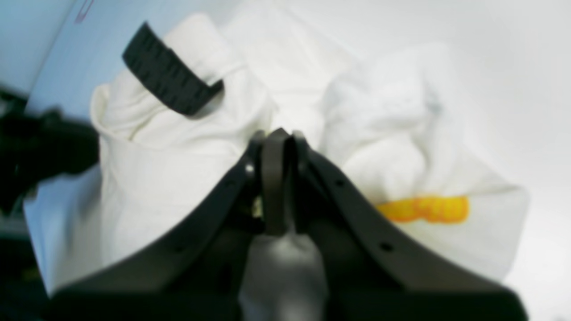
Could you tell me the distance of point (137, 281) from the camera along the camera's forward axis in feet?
0.16

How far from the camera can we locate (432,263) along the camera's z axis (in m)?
0.05

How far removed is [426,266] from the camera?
2.07 inches

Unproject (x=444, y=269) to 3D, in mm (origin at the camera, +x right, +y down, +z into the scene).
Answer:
(34, 23, 52)

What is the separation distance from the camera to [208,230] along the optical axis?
6.4cm

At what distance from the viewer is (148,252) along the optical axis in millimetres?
57

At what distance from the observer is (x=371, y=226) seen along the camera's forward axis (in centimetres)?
6.4

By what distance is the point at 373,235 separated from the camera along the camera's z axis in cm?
6.1

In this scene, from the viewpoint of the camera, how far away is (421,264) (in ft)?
0.17

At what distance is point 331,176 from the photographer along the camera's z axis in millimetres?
88
